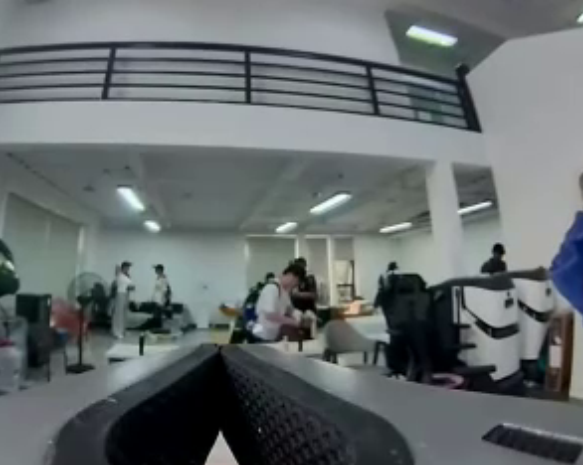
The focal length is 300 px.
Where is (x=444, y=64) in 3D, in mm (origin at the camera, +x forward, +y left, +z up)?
(5470, -3220, 3228)

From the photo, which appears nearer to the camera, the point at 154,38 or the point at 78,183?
the point at 154,38

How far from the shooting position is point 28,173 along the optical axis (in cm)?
334.2

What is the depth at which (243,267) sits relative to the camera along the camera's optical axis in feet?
20.763

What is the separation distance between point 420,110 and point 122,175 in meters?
4.092

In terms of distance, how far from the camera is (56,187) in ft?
13.630

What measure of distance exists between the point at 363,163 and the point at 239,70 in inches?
79.98

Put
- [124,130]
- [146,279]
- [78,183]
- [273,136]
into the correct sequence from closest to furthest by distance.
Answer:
[124,130] → [273,136] → [78,183] → [146,279]

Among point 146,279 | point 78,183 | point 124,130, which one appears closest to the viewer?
point 124,130

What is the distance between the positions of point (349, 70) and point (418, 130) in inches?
42.23

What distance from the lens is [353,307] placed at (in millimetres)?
6148

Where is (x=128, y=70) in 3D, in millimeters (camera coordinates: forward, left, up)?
(2568, 1653, 1717)

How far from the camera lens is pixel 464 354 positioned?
2.419 metres

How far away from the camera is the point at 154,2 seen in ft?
9.190

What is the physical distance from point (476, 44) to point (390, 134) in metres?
3.985

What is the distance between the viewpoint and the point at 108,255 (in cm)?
542.6

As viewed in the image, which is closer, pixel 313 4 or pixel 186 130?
pixel 186 130

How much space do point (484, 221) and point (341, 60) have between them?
4854 millimetres

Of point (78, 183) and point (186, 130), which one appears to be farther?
point (78, 183)

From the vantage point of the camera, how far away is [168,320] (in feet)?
18.488

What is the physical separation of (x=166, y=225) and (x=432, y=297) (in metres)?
4.931

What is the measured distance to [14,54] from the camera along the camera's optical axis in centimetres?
213.5

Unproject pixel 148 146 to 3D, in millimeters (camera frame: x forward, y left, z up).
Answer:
(2400, 1257, 772)
